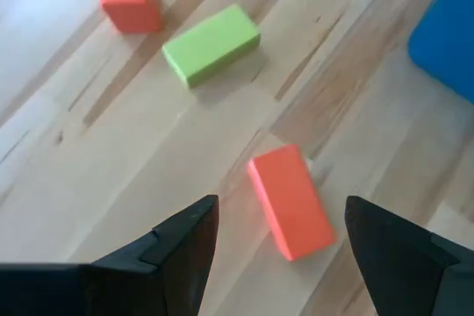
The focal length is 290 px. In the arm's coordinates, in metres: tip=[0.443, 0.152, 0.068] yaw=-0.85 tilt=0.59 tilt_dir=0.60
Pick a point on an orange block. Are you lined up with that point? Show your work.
Orange block: pixel (290, 213)
Where the gripper would land: (274, 215)
Error right in the picture ≈ 0.008 m
Error up in the picture ≈ 0.001 m
Picture right, in the arm's axes = (cos(yaw), sin(yaw)) = (cos(-0.85), sin(-0.85)) = (0.660, -0.751)
Picture up, in the arm's axes = (-sin(yaw), cos(yaw)) = (0.751, 0.660)
Move = error right × picture right + error up × picture up = 0.008 × (0.660, -0.751) + 0.001 × (0.751, 0.660) = (0.006, -0.005) m
Goal = tip + move = (0.443, 0.152) + (0.006, -0.005) = (0.449, 0.147) m
Length of the move = √(0.006² + (-0.005)²) = 0.008 m
Lined up (within 0.02 m)? 0.008 < 0.02, so yes
